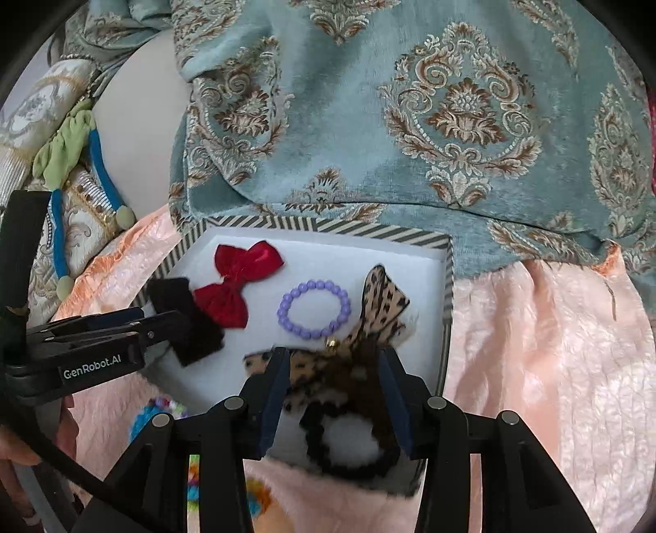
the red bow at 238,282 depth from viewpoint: 254 mm
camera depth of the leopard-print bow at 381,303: 196 mm
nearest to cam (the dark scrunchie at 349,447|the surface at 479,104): The dark scrunchie at 349,447
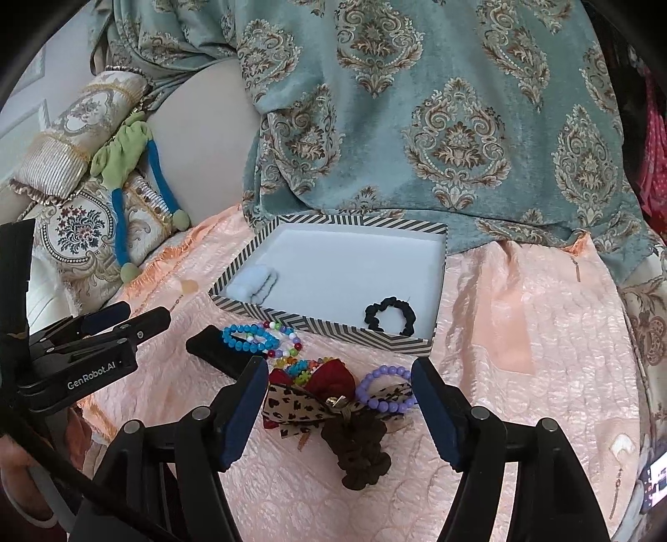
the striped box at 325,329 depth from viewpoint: 297 mm
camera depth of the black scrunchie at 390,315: 315 mm
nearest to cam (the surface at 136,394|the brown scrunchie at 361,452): The brown scrunchie at 361,452
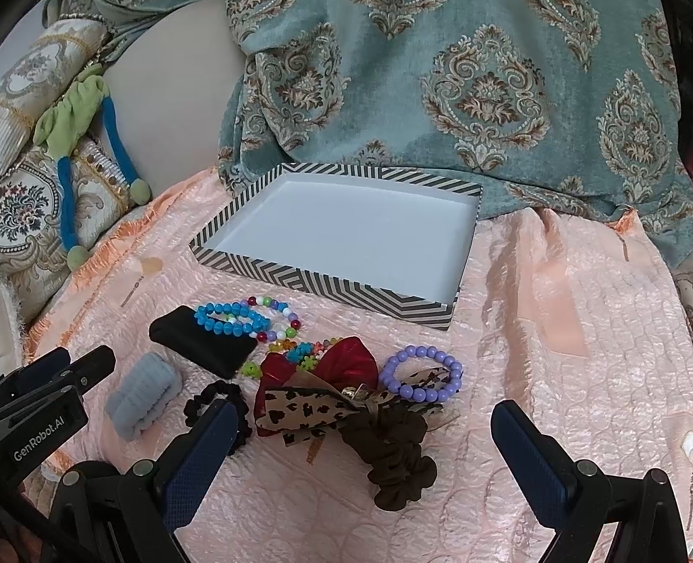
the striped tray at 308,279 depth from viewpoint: 288 mm
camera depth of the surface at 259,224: 420 mm
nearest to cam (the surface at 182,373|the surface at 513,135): The surface at 182,373
